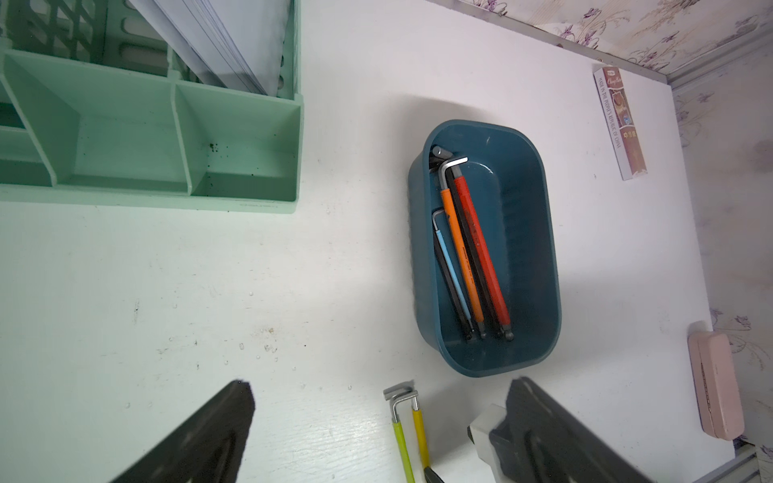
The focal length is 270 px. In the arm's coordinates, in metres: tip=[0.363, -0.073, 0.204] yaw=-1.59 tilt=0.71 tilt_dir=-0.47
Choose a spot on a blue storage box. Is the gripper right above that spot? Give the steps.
Blue storage box: at (503, 172)
Spot straight below the gripper: (314, 321)
Gap right in the picture ≈ 0.240 m
Gap up in the picture ≈ 0.173 m
Picture right, in the arm's axes = (cos(yaw), sin(yaw)) = (cos(-1.59), sin(-1.59)) = (-0.019, -1.000)
Picture up, in the arm's axes = (-sin(yaw), cos(yaw)) = (1.000, -0.019)
Move = gap right × picture right + gap up × picture up = 0.240 × (-0.019, -1.000) + 0.173 × (1.000, -0.019) = (0.168, -0.243) m
New position = tip + move = (0.363, -0.073) + (0.168, -0.243) = (0.531, -0.316) m
Length of the move = √(0.168² + (-0.243)²) = 0.295 m
Lined up (within 0.02 m)? 0.295 ≥ 0.02, so no
